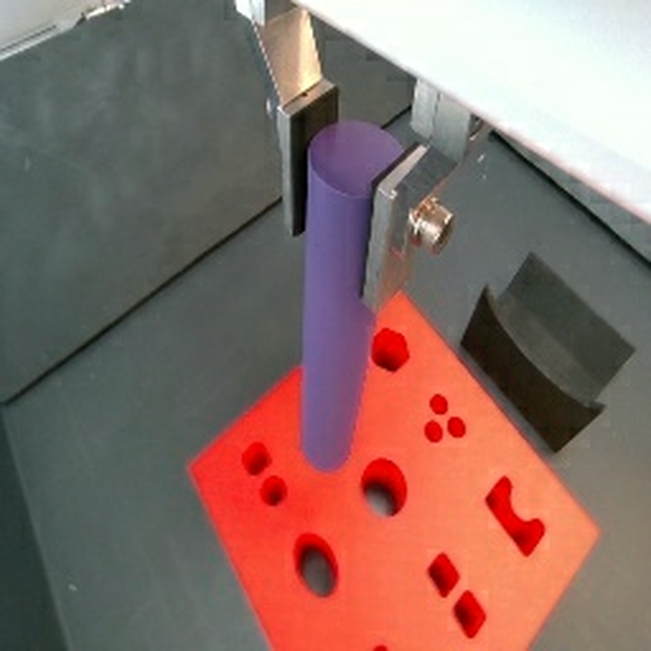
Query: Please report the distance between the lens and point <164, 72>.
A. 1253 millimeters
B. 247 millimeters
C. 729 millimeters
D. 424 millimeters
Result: D
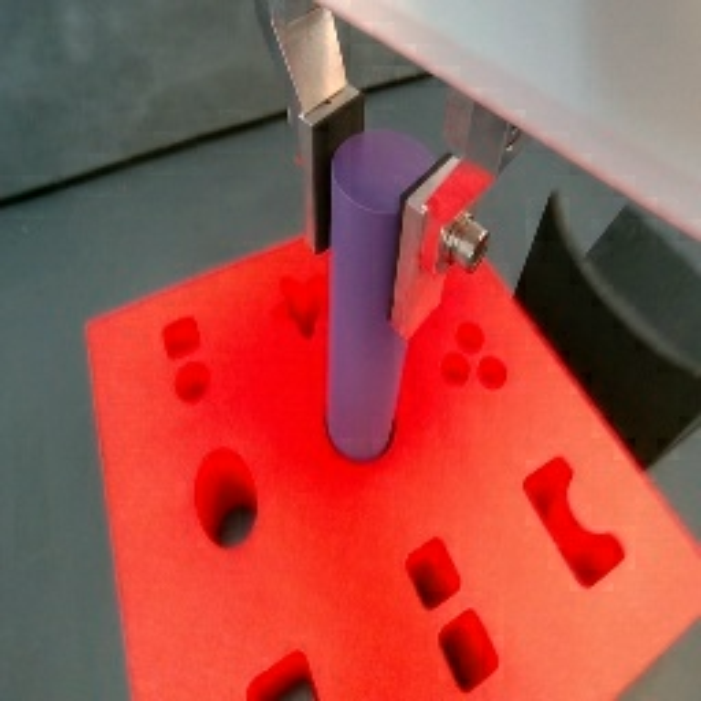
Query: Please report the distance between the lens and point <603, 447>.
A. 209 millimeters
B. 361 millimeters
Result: A
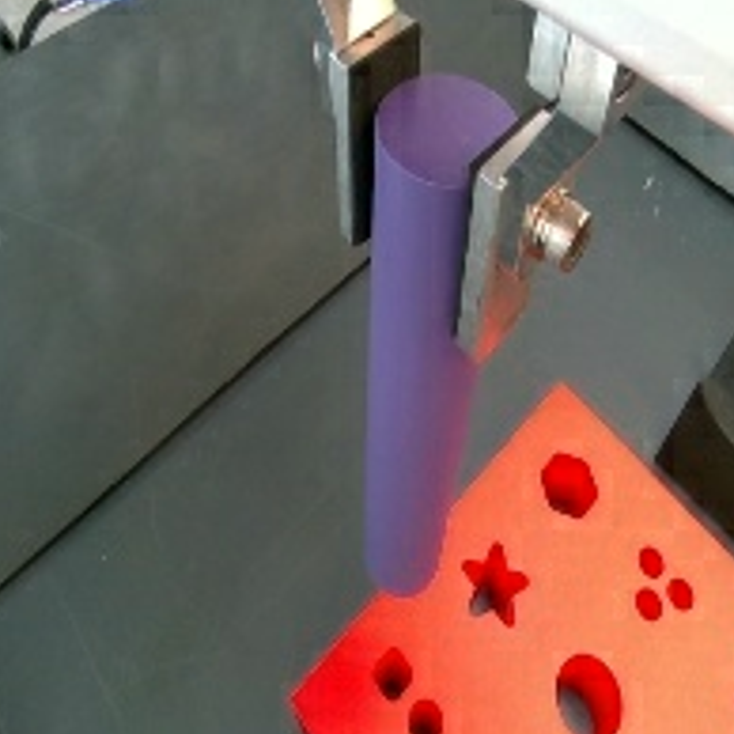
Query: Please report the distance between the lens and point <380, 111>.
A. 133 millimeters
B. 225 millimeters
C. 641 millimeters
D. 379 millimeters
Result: A
